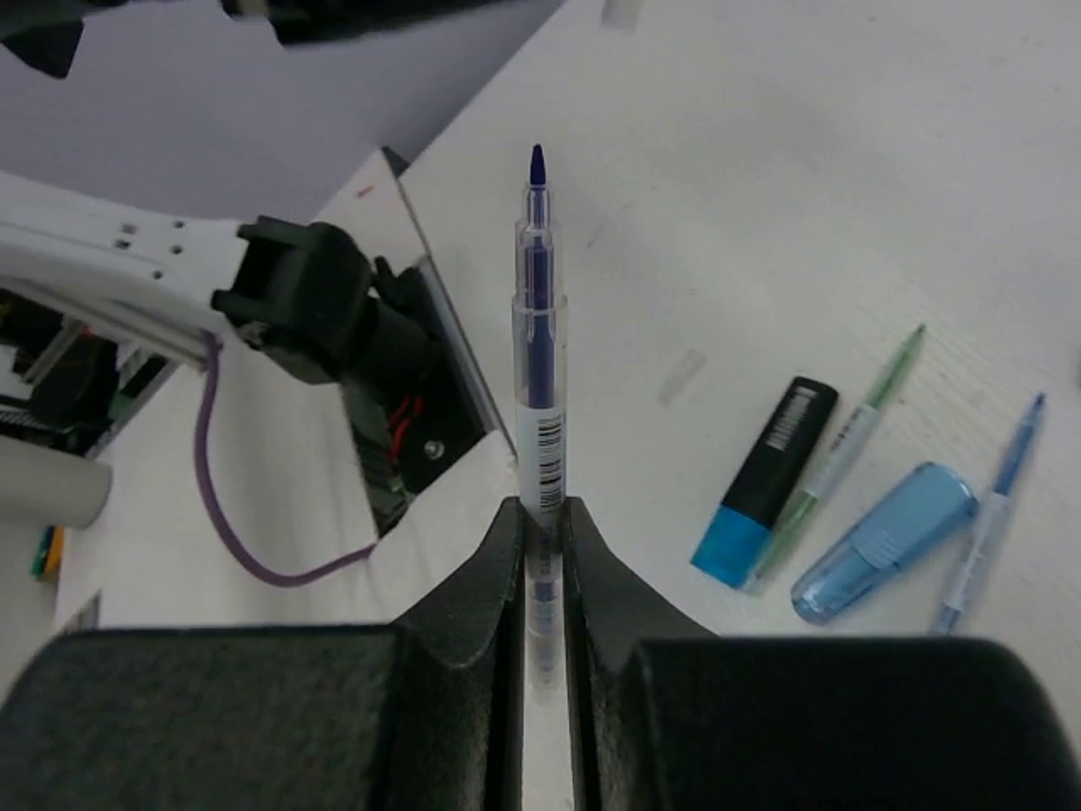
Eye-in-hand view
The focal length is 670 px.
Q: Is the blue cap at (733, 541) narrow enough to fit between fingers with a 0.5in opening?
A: no
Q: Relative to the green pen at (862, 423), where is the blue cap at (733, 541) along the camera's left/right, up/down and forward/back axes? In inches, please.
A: left by 2.2in, down by 2.1in, forward by 0.2in
